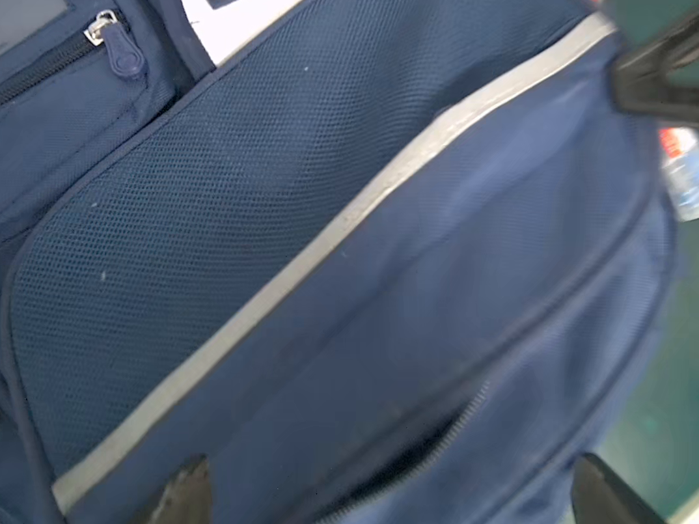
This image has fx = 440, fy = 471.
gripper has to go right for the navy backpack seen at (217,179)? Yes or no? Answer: no
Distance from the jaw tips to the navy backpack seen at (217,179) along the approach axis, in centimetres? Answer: 10.1 centimetres
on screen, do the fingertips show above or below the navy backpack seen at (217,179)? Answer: below
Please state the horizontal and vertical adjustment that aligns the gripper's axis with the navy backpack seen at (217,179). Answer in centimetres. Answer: left: 6.9 centimetres / up: 3.0 centimetres
